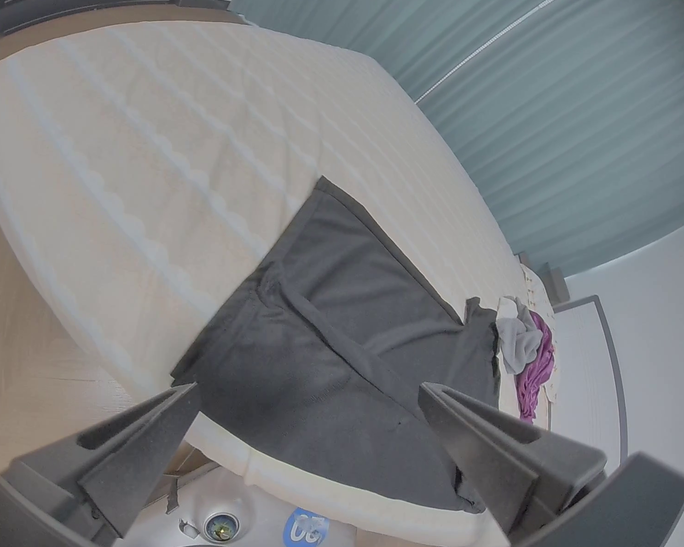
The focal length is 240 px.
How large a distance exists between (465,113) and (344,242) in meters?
1.569

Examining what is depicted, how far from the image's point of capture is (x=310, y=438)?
0.610 ft

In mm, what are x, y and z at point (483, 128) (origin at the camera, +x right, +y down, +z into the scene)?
(915, -905, 1268)

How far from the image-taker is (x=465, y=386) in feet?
1.307

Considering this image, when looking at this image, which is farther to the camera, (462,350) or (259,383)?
(462,350)

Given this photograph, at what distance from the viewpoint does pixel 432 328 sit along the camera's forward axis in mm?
364

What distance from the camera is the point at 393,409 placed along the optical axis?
0.259 metres

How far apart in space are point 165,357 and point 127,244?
0.092 m

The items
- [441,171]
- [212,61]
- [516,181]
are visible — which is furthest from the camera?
[516,181]

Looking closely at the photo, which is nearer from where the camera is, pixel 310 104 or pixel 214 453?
pixel 214 453

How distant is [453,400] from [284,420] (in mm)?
156

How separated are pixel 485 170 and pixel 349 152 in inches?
59.00

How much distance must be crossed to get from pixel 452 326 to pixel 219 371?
0.391 m

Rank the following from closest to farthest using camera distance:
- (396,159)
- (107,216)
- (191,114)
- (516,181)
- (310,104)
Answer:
(107,216) < (191,114) < (310,104) < (396,159) < (516,181)

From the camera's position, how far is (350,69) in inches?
25.32

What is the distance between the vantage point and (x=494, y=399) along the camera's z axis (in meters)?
0.484

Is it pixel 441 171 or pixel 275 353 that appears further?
pixel 441 171

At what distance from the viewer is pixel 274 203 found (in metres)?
0.247

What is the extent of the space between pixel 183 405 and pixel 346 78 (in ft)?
2.613

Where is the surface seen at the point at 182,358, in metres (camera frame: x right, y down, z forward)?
(-0.114, 0.062, 0.144)

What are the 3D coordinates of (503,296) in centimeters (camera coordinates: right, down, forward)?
(58.8, 8.4, 78.9)

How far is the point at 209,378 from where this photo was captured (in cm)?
15.0

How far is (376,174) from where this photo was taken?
0.428 metres
